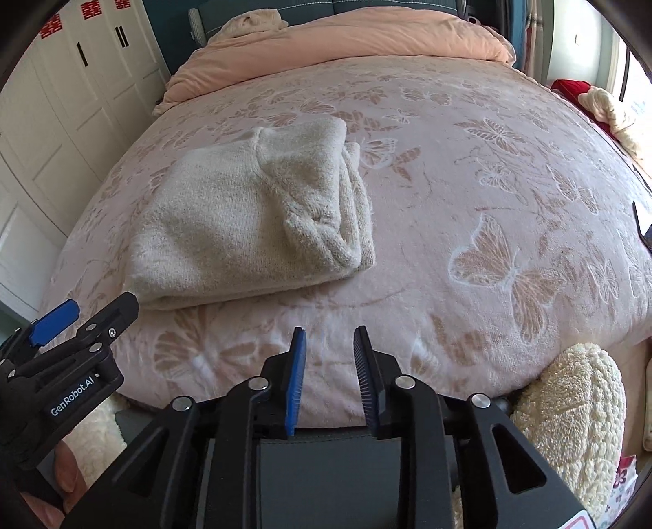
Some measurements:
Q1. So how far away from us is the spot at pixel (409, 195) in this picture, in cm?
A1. About 26.2 centimetres from the camera.

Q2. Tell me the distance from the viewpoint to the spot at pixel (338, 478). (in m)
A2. 0.161 metres or so.

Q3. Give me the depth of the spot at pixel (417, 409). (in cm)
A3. It's roughly 6.3 centimetres from the lens.

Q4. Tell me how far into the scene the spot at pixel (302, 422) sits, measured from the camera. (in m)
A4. 0.184 metres, roughly.

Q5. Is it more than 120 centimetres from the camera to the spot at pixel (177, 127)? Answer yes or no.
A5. no

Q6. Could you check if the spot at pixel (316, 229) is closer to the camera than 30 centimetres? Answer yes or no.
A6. yes

